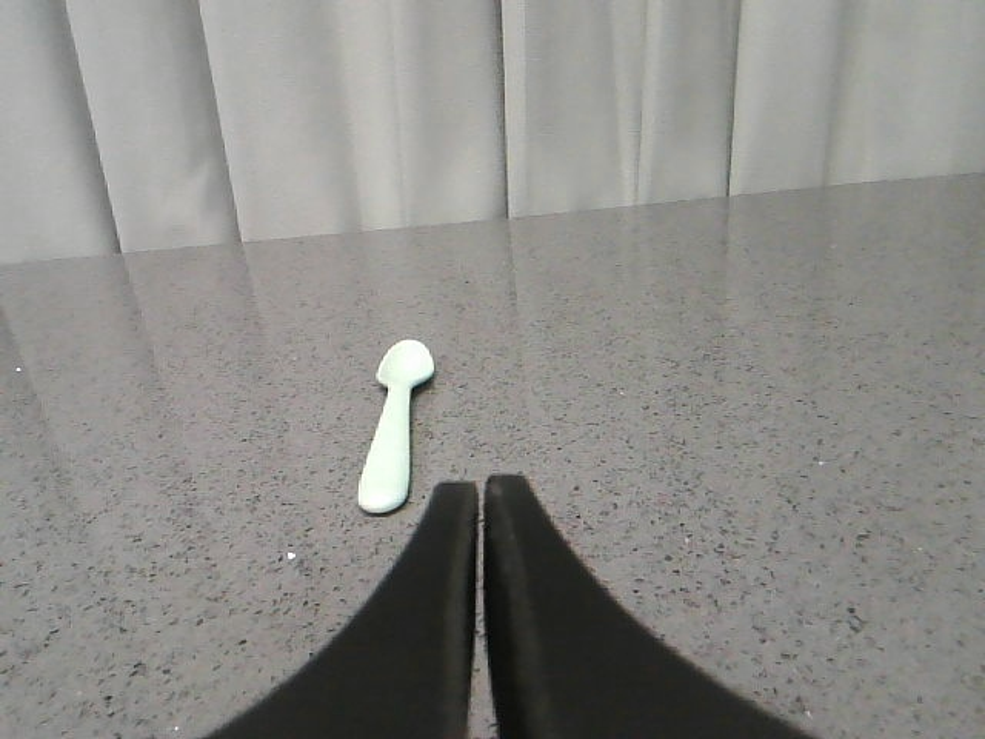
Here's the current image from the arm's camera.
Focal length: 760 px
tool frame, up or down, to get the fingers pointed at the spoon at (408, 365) Down.
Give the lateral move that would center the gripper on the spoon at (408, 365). 3.3 cm left.
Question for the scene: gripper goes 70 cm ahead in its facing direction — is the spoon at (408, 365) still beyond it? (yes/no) No.
